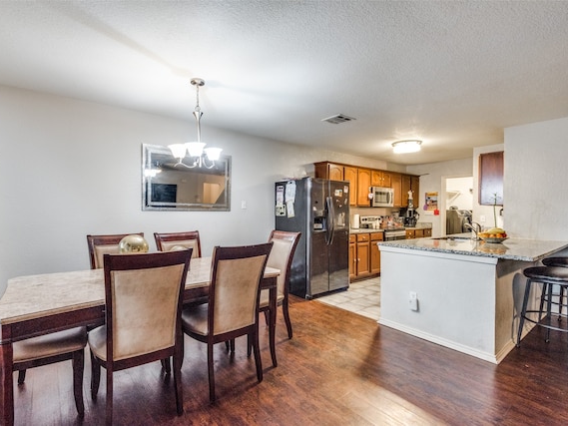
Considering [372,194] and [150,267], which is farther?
[372,194]

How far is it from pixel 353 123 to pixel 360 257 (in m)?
2.48

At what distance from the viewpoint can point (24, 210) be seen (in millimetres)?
2772

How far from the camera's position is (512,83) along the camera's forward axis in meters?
2.69

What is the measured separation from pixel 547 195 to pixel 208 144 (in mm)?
4192

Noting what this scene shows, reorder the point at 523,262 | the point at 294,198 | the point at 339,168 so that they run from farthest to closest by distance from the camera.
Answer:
the point at 339,168 → the point at 294,198 → the point at 523,262

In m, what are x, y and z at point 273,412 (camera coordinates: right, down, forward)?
(-0.07, 1.19, 1.85)

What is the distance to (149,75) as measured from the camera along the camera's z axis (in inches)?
98.7

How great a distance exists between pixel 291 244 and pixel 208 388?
137 cm

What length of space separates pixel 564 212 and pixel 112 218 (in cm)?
510

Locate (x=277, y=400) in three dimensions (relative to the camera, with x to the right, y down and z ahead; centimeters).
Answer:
(-5, 119, 197)

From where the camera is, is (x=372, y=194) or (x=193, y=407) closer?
(x=193, y=407)

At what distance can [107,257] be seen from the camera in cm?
148

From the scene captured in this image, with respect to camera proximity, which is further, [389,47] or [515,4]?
[389,47]

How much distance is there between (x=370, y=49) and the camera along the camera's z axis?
83.9 inches

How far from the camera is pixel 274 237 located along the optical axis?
3198 mm

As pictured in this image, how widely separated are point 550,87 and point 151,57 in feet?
11.0

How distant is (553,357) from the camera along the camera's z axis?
2642 mm

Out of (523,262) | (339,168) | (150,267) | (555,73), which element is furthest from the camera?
(339,168)

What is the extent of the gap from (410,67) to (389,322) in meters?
2.43

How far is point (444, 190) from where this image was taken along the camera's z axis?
6697mm

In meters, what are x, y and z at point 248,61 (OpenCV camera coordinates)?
(-0.27, -1.13, 2.30)

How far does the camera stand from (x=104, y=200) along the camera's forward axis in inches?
127
